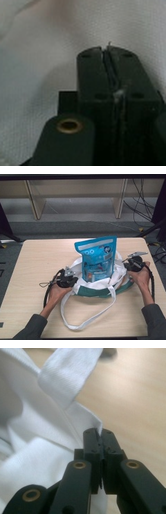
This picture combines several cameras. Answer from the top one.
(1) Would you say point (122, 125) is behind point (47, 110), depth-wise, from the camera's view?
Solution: No
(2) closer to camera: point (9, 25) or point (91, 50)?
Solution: Point (91, 50)
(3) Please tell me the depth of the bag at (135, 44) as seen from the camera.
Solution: Around 123 millimetres
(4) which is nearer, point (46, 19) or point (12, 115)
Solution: Point (12, 115)
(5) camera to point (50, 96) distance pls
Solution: Around 126 millimetres
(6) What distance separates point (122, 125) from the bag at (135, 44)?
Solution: Around 47 millimetres
